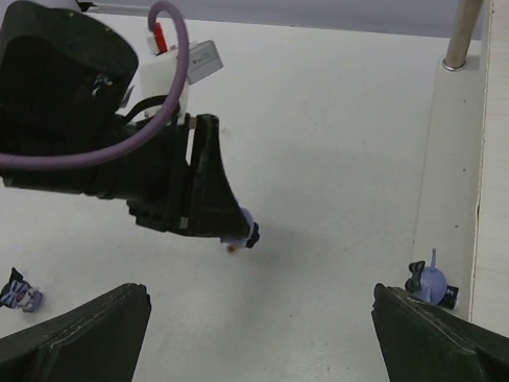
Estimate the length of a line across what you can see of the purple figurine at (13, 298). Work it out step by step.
Physical size ≈ 4.6 cm
Opposite edges: (2, 289), (29, 312)
Apparent size = sqrt((29 - 2)^2 + (312 - 289)^2) = 35 px
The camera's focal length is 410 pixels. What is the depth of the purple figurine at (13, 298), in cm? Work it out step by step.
Distance from the camera = focal length * physical size / apparent size = 410 * 4.6 / 35 = 53.9 cm
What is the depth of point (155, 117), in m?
0.253
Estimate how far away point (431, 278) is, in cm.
36.7
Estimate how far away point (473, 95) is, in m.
0.506
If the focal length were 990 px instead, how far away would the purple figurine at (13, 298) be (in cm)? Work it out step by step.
Distance from the camera = focal length * physical size / apparent size = 990 * 4.6 / 35 = 130.1 cm
